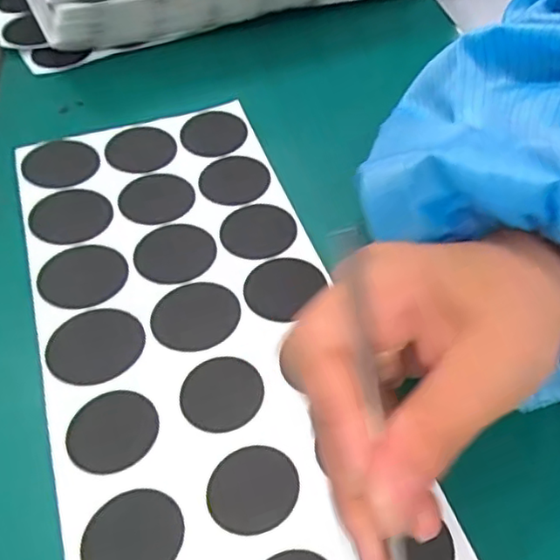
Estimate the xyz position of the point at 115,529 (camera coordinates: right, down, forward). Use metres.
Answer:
(-0.049, 0.076, 0.205)

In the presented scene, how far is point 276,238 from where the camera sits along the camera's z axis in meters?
0.279

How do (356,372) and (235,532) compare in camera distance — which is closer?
(356,372)

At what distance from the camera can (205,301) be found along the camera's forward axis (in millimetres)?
259

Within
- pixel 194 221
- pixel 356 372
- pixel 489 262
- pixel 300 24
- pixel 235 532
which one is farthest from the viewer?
pixel 300 24

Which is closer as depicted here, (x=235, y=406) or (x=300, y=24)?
(x=235, y=406)

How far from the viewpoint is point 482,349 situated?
16.6 centimetres

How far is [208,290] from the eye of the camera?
10.35 inches

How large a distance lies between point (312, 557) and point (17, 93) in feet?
0.946

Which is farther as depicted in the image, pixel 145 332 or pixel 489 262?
pixel 145 332

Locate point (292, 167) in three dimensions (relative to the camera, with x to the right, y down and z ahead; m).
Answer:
(0.007, -0.059, 0.316)

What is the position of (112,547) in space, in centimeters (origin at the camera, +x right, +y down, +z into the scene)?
(-4.9, 8.0, 20.2)

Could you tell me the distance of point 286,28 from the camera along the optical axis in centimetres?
40.8

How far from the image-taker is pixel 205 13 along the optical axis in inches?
14.97

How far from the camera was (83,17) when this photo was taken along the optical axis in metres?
0.349

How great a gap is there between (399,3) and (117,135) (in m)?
0.244

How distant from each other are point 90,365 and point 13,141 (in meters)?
0.145

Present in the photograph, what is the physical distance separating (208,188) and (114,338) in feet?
0.305

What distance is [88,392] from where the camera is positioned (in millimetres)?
234

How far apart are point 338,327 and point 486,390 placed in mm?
47

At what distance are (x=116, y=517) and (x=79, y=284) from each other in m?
0.099

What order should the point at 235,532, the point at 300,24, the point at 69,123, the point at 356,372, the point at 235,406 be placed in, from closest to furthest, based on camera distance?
the point at 356,372 < the point at 235,532 < the point at 235,406 < the point at 69,123 < the point at 300,24

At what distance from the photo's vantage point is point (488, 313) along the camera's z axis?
0.557ft
